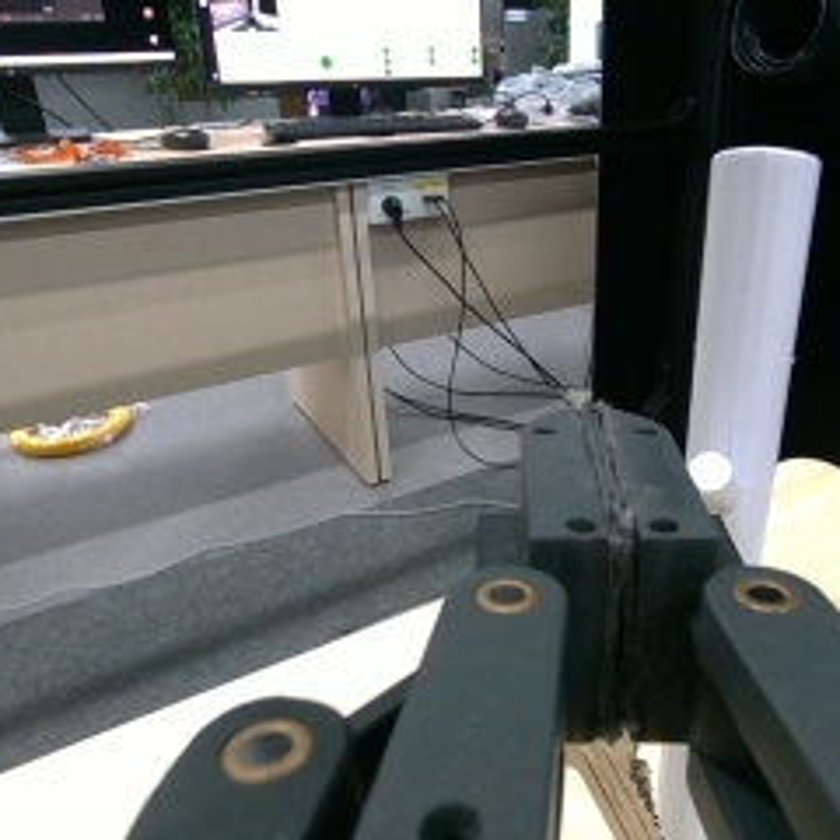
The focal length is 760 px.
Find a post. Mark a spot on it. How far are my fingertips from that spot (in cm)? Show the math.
Where the fingertips would meet: at (593, 470), depth: about 11.4 cm
Post: at (750, 299), depth: about 15.0 cm
Ahead = object depth - fingertip depth = 15.0 - 11.4 = 3.6 cm
Right of the fingertips: about 3.4 cm
Down from the fingertips: about -3.1 cm
Straight-line distance = sqrt(ahead^2 + right^2 + down^2) = sqrt(3.6^2 + 3.4^2 + (-3.1)^2) = 5.8 cm
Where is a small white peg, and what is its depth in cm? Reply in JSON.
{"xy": [708, 477], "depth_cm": 10.4}
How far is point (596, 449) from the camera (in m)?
0.11
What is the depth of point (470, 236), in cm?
162.7
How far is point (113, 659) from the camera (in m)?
1.31
